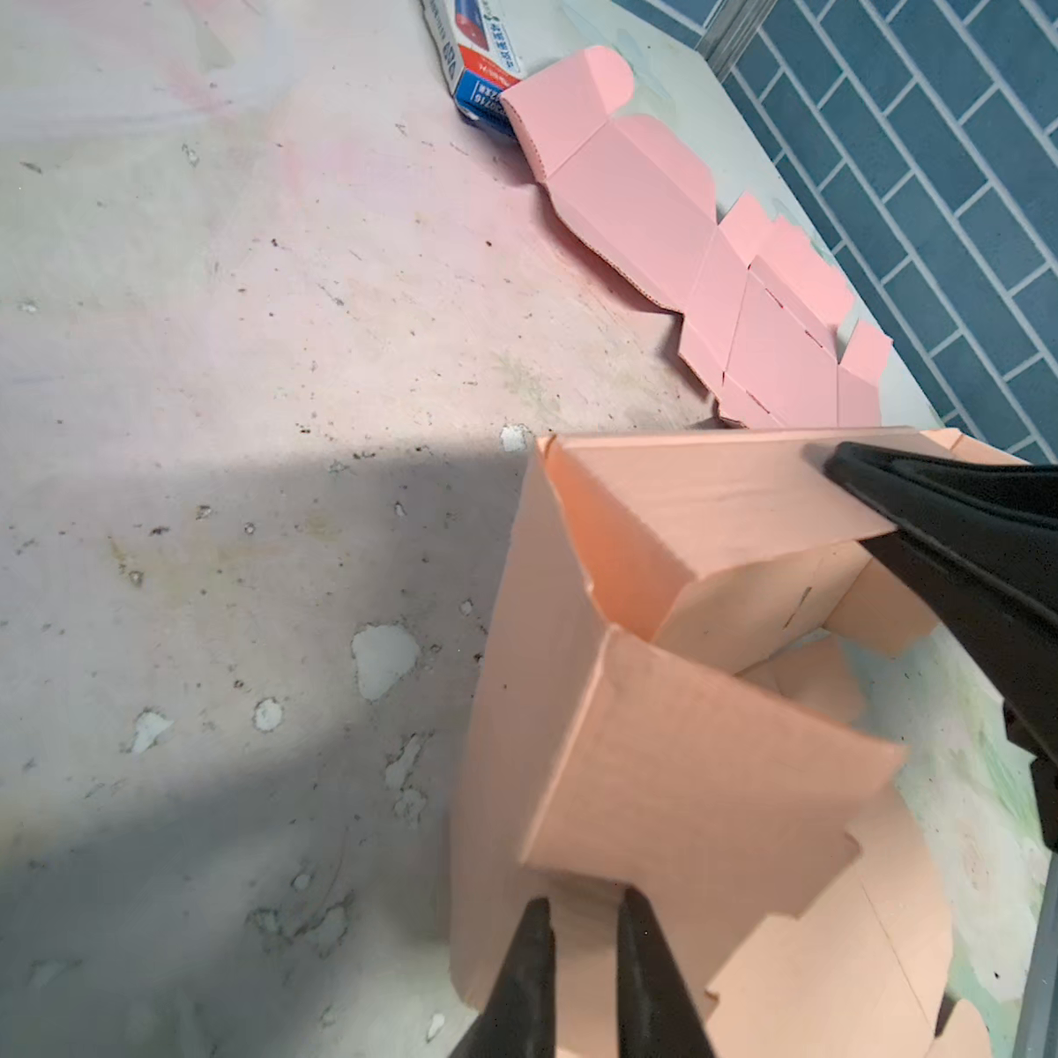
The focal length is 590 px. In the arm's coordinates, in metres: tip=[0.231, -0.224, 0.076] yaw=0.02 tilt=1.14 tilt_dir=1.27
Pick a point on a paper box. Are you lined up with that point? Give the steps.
Paper box: at (596, 725)
Where the gripper would land if it went straight down: (413, 948)
Gap right in the image ≈ -0.013 m (as if seen from straight overhead; perspective puts the point's pixel right of the landing spot)
Gap up in the image ≈ 0.020 m
Image right, in the arm's axes = (cos(yaw), sin(yaw)) = (cos(0.02), sin(0.02)) = (1.000, 0.020)
Image up, in the arm's axes = (-sin(yaw), cos(yaw)) = (-0.020, 1.000)
Move = gap right × image right + gap up × image up = -0.013 × (1.000, 0.020) + 0.020 × (-0.020, 1.000) = (-0.013, 0.020) m
New position = tip + move = (0.231, -0.224) + (-0.013, 0.020) = (0.218, -0.204) m
Distance to move = √((-0.013)² + 0.020²) = 0.024 m
Lined up (within 0.02 m)? 0.024 ≥ 0.02, so no
